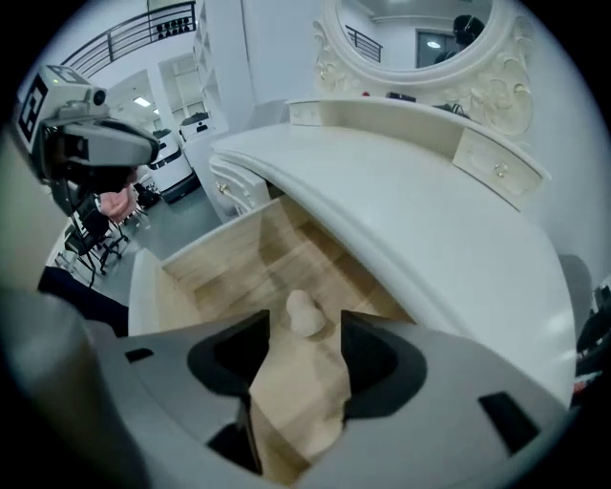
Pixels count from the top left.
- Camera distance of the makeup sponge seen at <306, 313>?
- Looking through the camera, the makeup sponge seen at <306, 313> is about 14.8 cm away.
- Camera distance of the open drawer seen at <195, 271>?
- Looking through the camera, the open drawer seen at <195, 271> is about 18.8 cm away.
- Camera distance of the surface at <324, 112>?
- Looking through the camera, the surface at <324, 112> is about 36.4 cm away.
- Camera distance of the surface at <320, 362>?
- Looking through the camera, the surface at <320, 362> is about 14.4 cm away.
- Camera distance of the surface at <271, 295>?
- Looking through the camera, the surface at <271, 295> is about 20.5 cm away.
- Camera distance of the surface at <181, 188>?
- Looking through the camera, the surface at <181, 188> is about 164.4 cm away.
